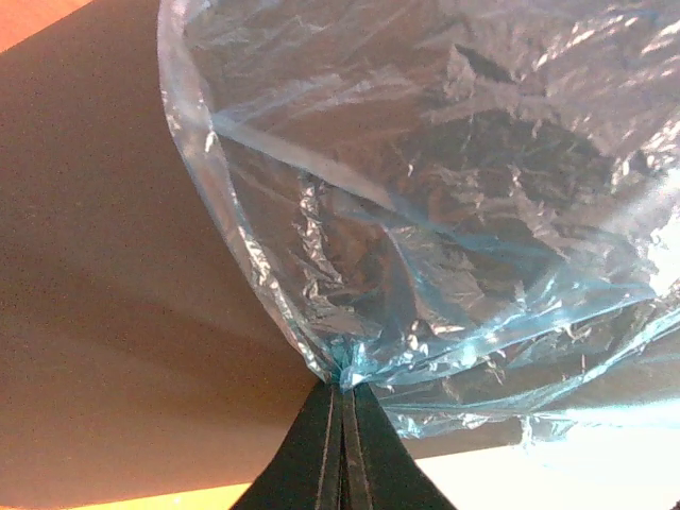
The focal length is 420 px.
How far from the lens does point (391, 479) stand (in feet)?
0.178

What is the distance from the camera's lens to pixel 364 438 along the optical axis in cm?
6.5

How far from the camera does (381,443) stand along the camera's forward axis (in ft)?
0.207

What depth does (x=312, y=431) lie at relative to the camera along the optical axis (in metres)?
0.068
